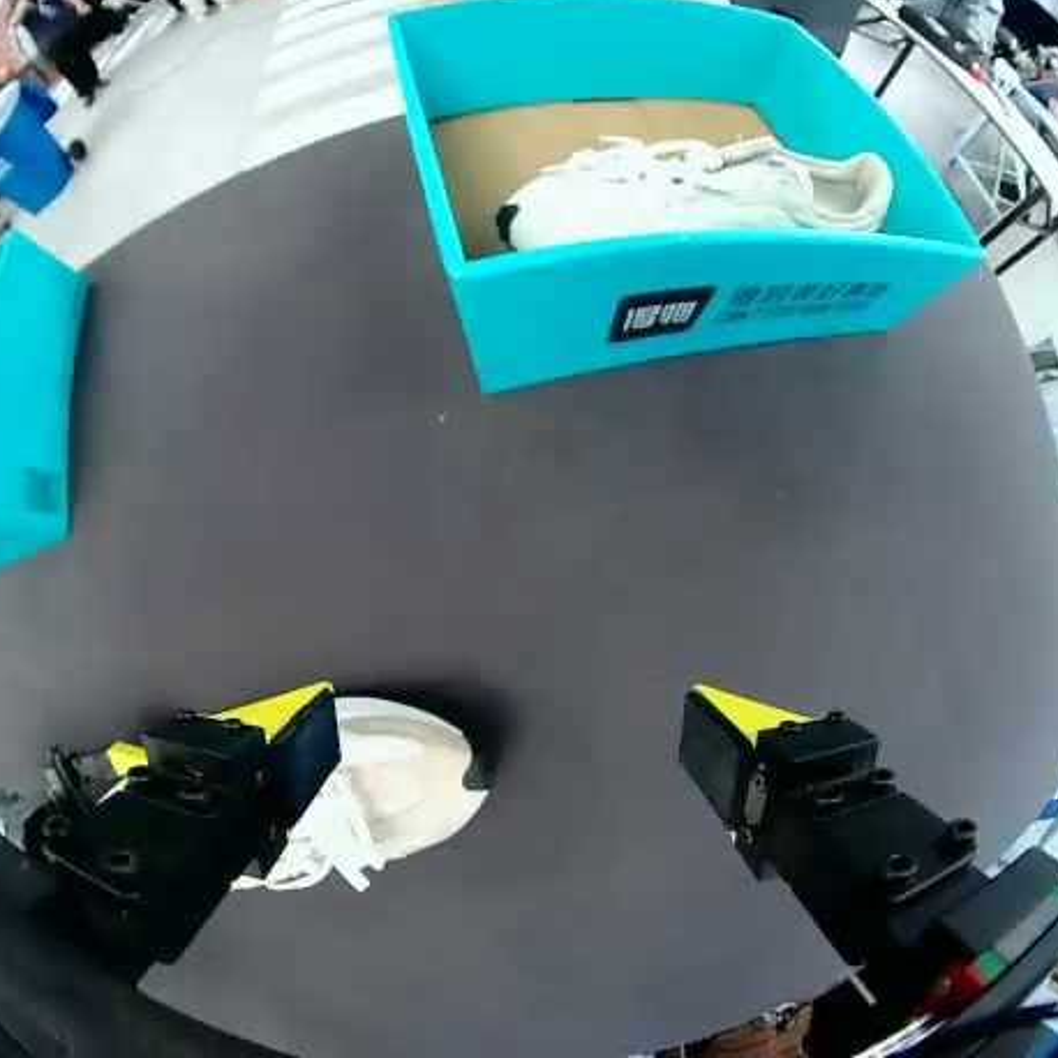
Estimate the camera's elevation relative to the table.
30cm
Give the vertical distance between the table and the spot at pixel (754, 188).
10cm
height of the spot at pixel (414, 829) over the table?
7cm
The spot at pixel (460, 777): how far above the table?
6cm
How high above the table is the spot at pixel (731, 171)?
10cm
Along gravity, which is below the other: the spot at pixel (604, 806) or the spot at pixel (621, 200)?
The spot at pixel (604, 806)
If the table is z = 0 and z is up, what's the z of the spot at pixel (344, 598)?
0cm
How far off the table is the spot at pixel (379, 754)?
6cm
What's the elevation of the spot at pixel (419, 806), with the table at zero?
7cm
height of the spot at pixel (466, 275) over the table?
14cm
